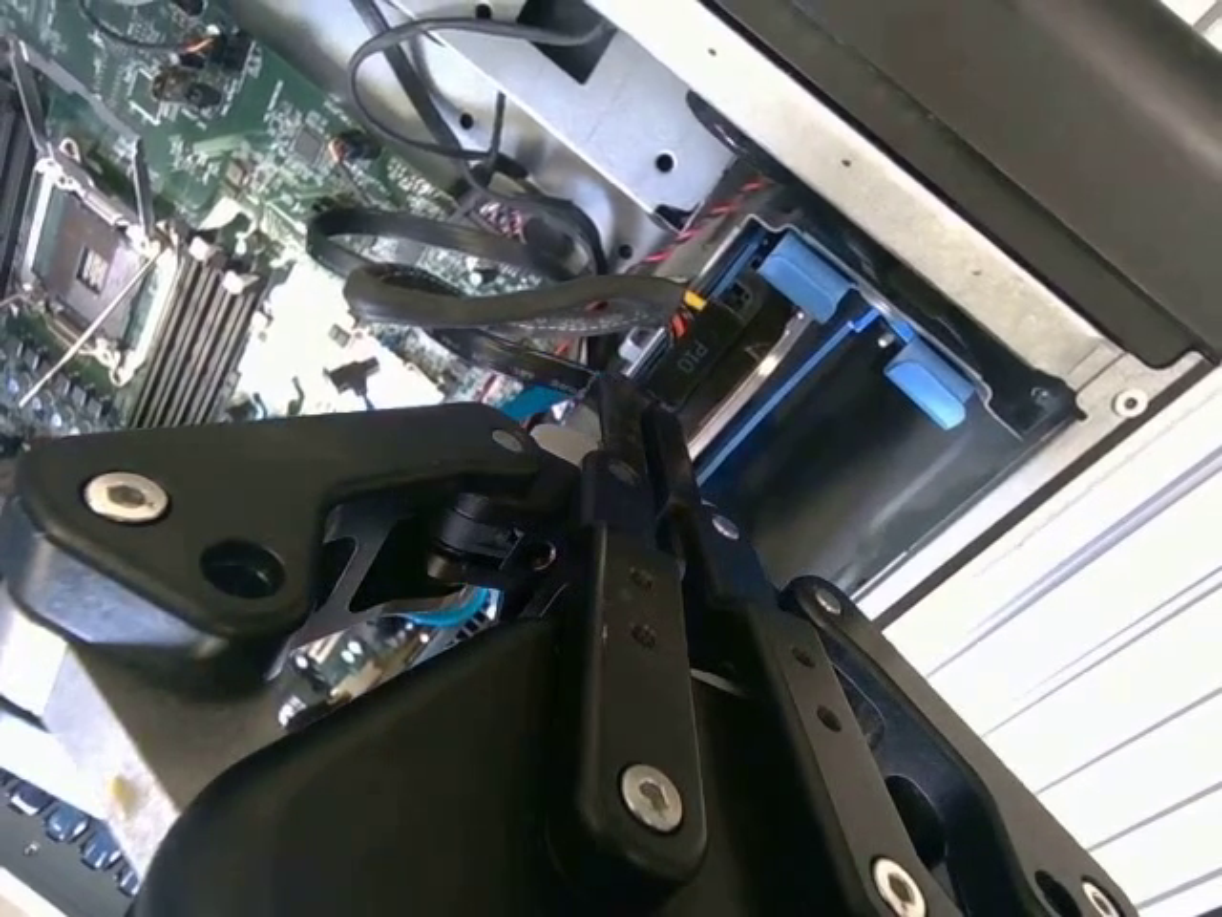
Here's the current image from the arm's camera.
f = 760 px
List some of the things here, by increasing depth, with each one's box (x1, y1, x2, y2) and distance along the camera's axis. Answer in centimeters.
- black power cable: [348, 0, 609, 273], 29.5 cm
- green motherboard: [0, 0, 453, 241], 31.6 cm
- CPU socket: [29, 189, 145, 342], 36.3 cm

